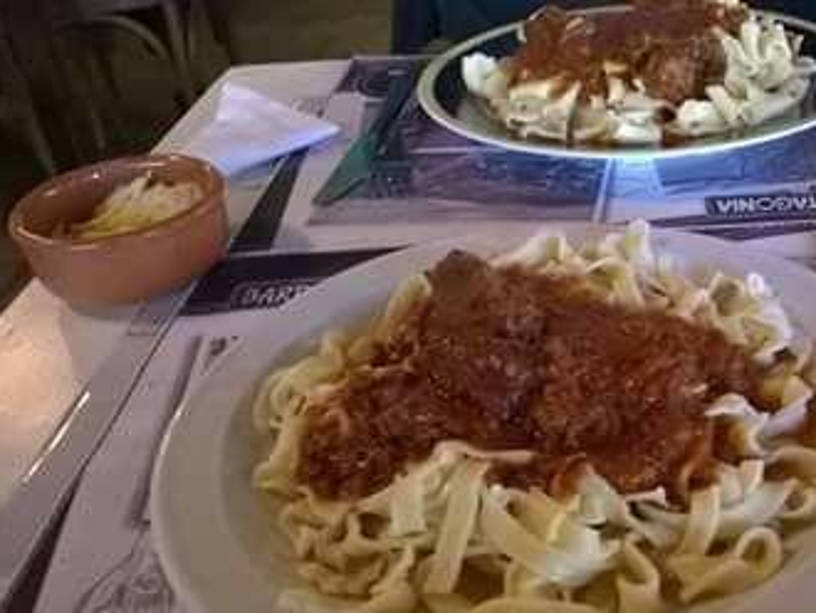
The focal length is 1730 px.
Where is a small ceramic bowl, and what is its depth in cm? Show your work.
Pixel: (124, 250)
Edges: (18, 243), (226, 221)
Size in pixels = sqrt((226 - 18)^2 + (243 - 221)^2) = 209 px
Physical size: about 9.7 cm
Depth = focal length * physical size / size in pixels = 1730 * 9.7 / 209 = 80.3 cm
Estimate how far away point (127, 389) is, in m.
0.743
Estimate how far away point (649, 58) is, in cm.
94.5
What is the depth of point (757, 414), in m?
0.667
